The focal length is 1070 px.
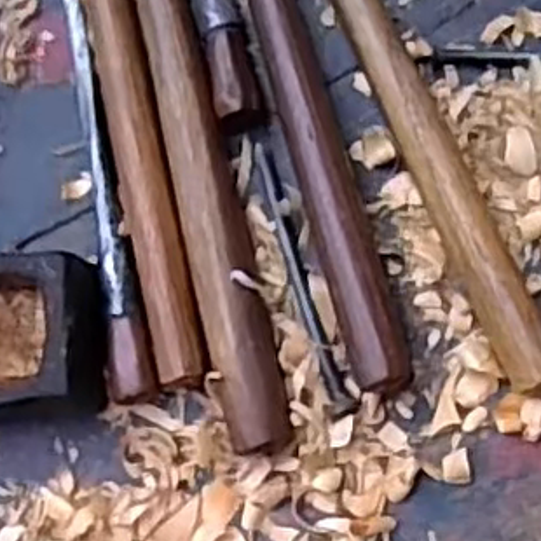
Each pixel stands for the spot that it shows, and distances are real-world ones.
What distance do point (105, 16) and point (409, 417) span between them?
0.509 ft

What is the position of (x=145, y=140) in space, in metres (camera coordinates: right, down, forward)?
(-0.037, -0.039, 0.331)

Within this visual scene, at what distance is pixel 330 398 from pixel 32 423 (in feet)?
0.303

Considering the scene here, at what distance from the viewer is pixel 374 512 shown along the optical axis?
1.002 feet

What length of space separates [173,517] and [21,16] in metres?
0.167

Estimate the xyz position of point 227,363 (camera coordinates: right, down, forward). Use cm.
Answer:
(-1.2, 2.7, 30.8)

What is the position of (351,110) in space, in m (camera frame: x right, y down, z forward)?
(0.026, -0.050, 0.335)

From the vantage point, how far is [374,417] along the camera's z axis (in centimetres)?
31.3

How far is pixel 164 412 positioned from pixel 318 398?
4.8 cm

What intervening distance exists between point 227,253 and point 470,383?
81 mm

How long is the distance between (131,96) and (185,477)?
0.116 meters

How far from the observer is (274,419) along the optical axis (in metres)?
0.307

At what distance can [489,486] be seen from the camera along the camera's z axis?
30.5cm

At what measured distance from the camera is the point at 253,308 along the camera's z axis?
1.034 ft

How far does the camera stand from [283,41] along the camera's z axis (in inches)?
12.86

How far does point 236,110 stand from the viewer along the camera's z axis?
1.075 feet

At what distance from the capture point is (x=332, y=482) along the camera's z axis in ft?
1.017

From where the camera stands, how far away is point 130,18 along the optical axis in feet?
1.121
